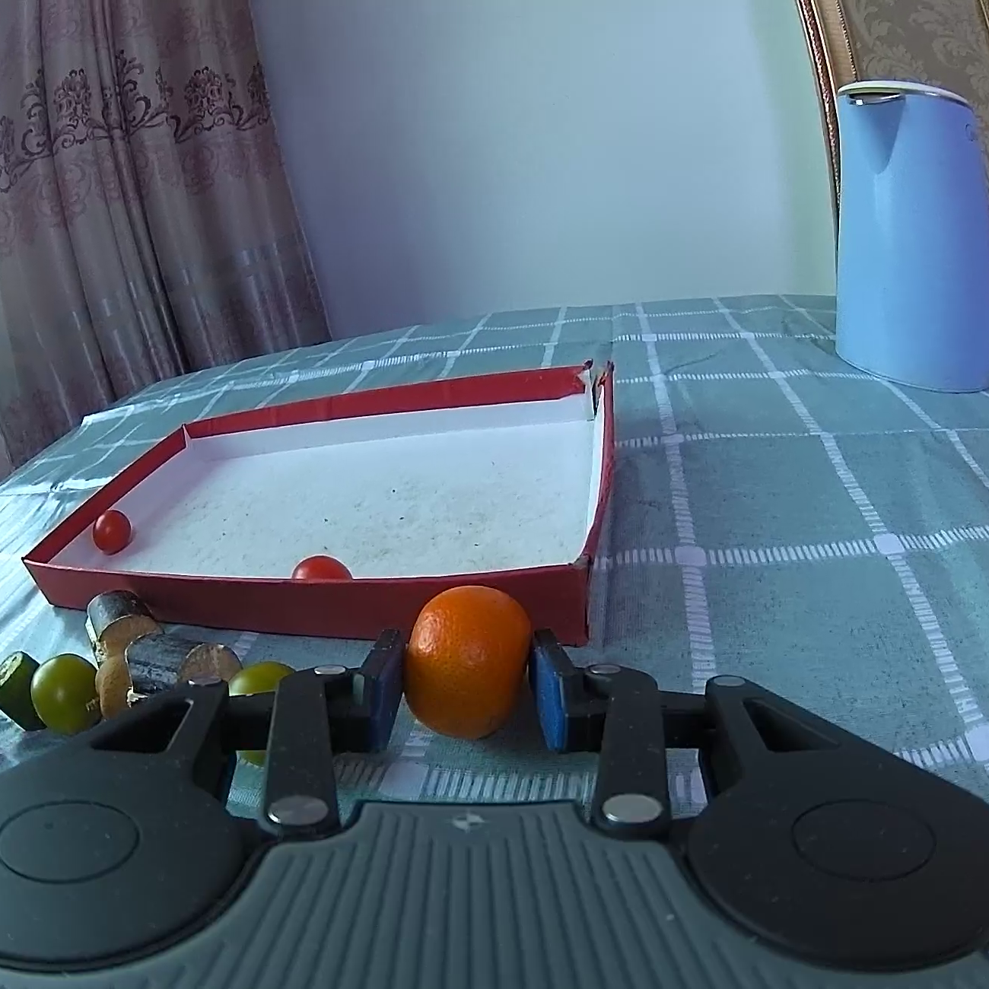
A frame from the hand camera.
Query: I'd like to know the width of the orange located at [465, 653]. (in centimetres) Roughly is fine.
Result: 3
Query: Estimate the distance between the camera and the green tomato located at [64, 685]. (in centimetres) Roughly is fine.
Result: 18
Query: camera to the light blue jug located at [918, 245] distance pls
(in centimetres) Roughly is fine.
Result: 27
